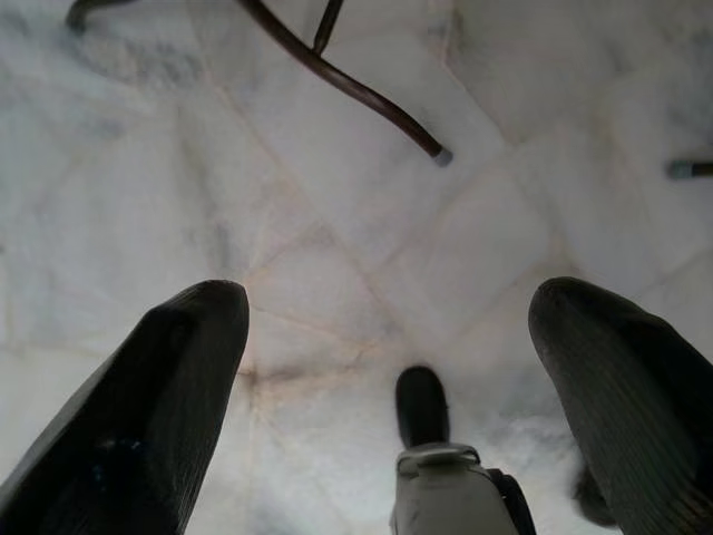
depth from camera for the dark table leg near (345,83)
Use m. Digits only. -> 0.563
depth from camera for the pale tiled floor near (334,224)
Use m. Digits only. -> 0.675
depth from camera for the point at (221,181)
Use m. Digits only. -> 0.689
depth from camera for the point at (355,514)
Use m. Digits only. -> 0.636
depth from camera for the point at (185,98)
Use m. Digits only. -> 0.705
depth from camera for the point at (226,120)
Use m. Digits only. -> 0.697
